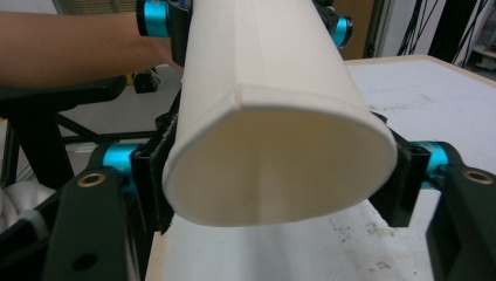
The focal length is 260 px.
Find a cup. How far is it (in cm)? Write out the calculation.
Location: (275, 158)
Edge pixels: (179, 113), (370, 113)
Size in pixels = 370 - 179 = 191 px
Actual size ≈ 5.4 cm
Depth = focal length × actual size / size in pixels = 260 × 5.4 / 191 = 7.4 cm
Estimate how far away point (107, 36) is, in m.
0.28
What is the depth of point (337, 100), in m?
0.07
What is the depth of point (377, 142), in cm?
7.2
